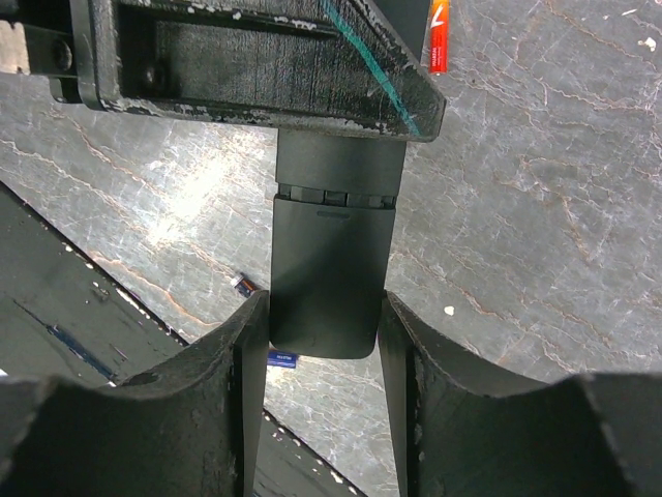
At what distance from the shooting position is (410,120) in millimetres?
105

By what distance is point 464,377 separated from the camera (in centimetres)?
7.3

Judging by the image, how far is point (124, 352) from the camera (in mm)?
301

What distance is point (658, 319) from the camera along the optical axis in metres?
0.27

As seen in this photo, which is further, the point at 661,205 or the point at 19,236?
the point at 19,236

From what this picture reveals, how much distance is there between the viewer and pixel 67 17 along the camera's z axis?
0.09m

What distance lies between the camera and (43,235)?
11.30 inches

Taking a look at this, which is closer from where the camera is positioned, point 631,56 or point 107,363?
point 631,56

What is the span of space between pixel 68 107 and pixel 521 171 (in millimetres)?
303

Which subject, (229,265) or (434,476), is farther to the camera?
(229,265)

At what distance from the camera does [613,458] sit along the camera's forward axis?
1.24 inches

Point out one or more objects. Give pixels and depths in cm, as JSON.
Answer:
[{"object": "orange battery", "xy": [438, 36], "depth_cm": 24.0}]

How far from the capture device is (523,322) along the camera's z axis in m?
0.28

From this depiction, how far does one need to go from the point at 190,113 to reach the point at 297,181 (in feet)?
0.12

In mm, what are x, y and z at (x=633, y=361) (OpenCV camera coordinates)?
(214, 79, 281)

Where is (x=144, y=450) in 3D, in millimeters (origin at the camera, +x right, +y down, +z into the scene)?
(-24, 26, 52)

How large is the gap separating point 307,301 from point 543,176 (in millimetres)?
203

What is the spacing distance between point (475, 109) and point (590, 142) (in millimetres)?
76
